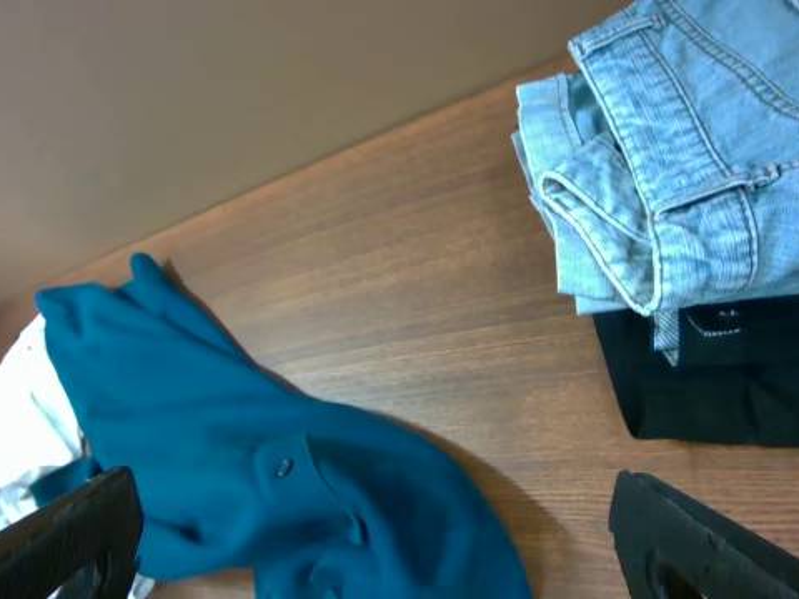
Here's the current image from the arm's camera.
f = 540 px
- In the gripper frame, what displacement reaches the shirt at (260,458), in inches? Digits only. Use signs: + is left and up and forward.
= (3.1, -6.1, 7.3)
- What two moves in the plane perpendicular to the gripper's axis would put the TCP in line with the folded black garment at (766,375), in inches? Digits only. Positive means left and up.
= (-7.3, -2.8)
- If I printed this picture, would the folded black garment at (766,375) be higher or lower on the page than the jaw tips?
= higher
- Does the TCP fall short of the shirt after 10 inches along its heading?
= no
